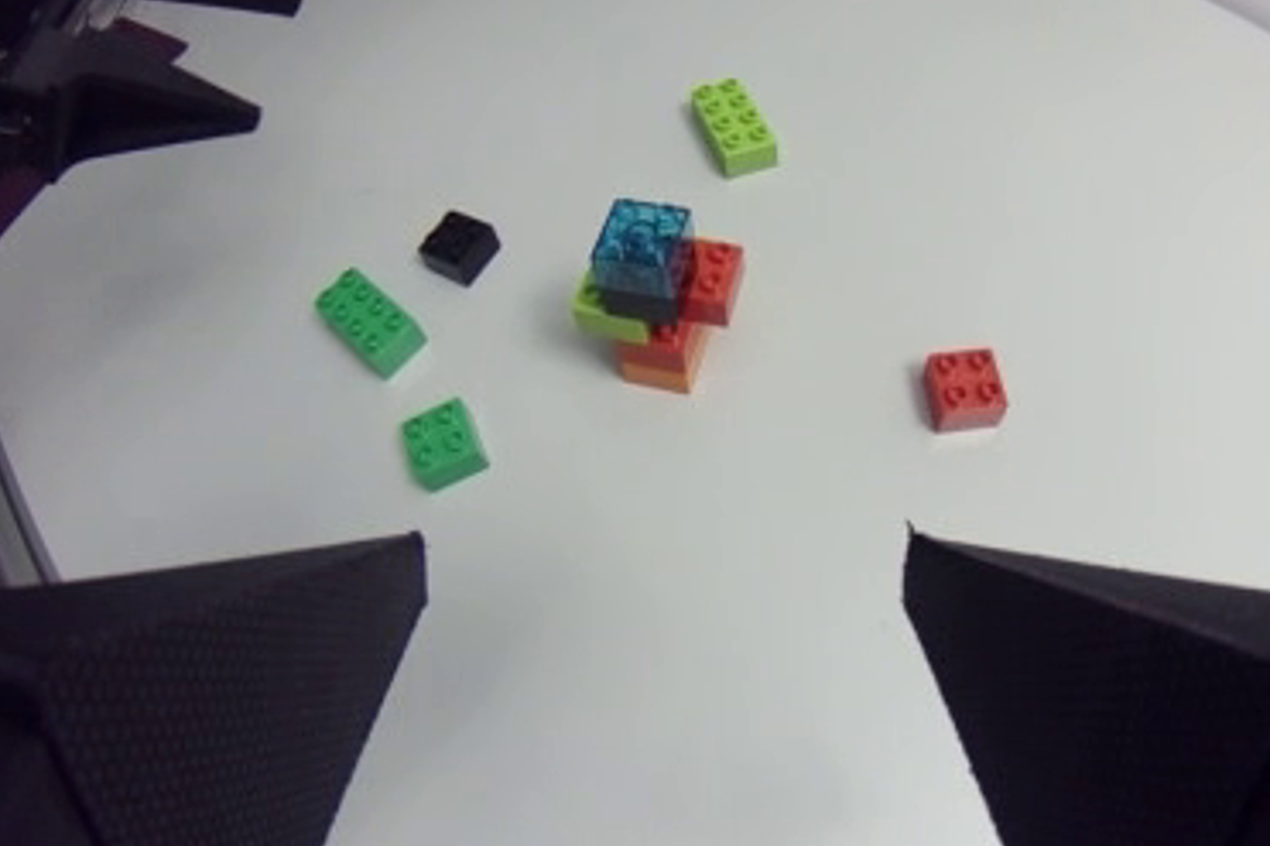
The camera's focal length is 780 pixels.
The blue brick at [648, 227] and the green brick at [367, 320]: which of them is farther from the lens?
Answer: I'd go with the green brick.
I'd like to know the width of the blue brick at [648, 227].
Answer: The blue brick at [648, 227]: about 3.1 cm.
In the actual world, the green brick at [367, 320] is how far from the blue brick at [648, 227]?
Answer: It's about 17.7 cm.
